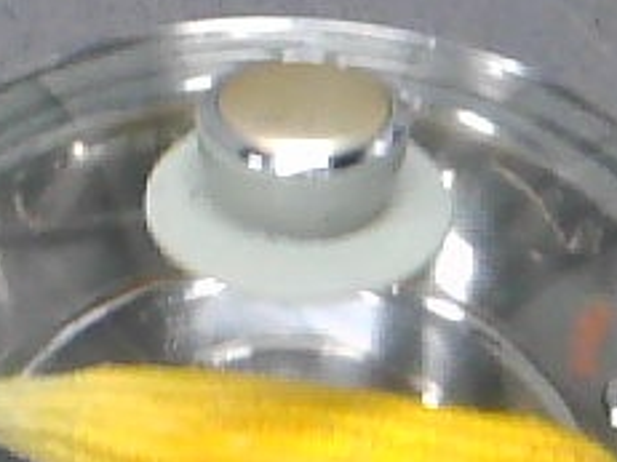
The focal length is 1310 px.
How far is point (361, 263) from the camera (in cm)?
28.3
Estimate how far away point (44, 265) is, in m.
0.388
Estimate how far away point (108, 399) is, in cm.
35.5
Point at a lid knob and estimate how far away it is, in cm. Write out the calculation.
Pixel: (303, 145)
Edge pixels: (198, 149), (401, 149)
Apparent size = 401 − 198 = 203 px
Actual size ≈ 4.3 cm
Distance from the camera = focal length × actual size ÷ apparent size = 1310 × 4.3 ÷ 203 = 27.7 cm
